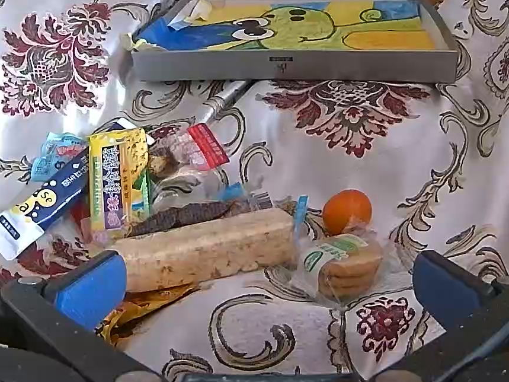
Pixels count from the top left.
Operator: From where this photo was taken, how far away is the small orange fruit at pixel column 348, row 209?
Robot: 31.8 centimetres.
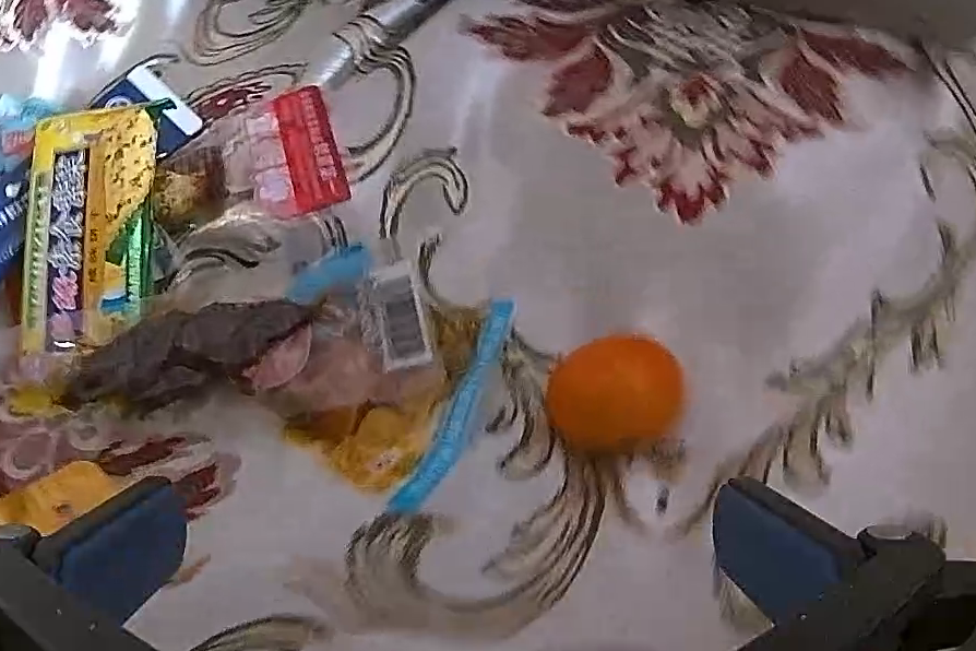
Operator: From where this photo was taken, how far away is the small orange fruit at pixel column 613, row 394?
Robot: 21.0 centimetres.
